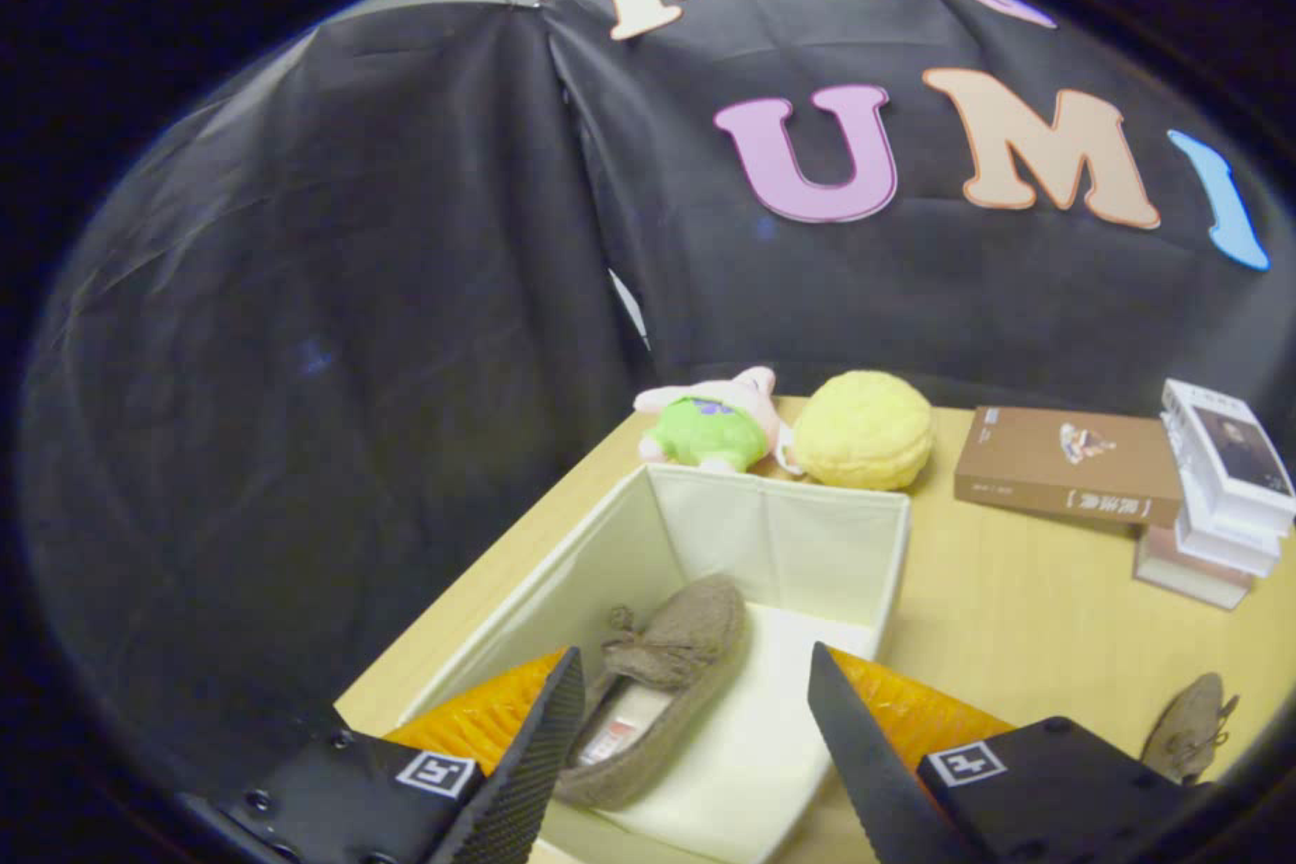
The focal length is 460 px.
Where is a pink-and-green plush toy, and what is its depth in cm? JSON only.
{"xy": [711, 424], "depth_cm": 55.2}
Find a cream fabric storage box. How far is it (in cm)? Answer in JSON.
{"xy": [829, 519], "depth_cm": 29.0}
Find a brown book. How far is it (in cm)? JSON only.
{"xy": [1066, 466], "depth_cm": 39.5}
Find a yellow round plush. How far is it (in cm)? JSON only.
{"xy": [863, 431], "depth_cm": 47.4}
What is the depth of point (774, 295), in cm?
83.7
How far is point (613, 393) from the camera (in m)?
0.94
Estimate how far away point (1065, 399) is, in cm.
64.1
